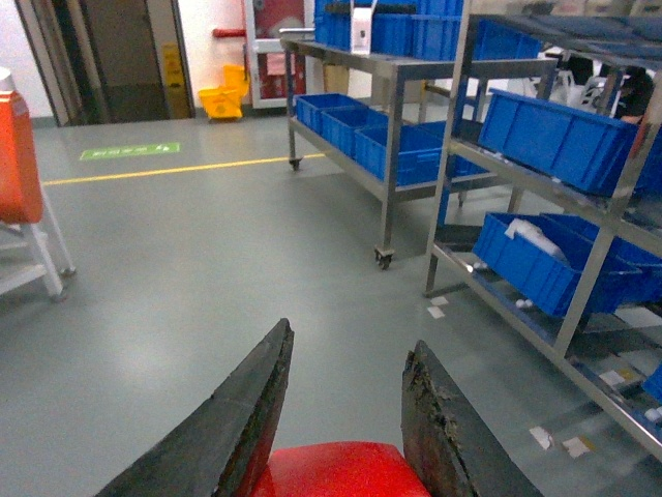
Q1. Does the surface at (472, 16) or the shelf near (390, 155) sit farther from the camera?
A1. The shelf near (390, 155)

Q2. Check if the red block near (329, 470) is closer to camera than the surface at (565, 111). Answer yes or no.
A2. Yes

Q3. Tell me how far into the scene the surface at (262, 363) sits, measured from the camera.
A3. 0.08 metres

Q4. Looking at this photo, is the surface at (484, 162) or the surface at (366, 466) farther from where the picture was taken?
A4. The surface at (484, 162)

Q5. How far is the surface at (523, 222) from where the picture was taken?
A5. 1.35 metres

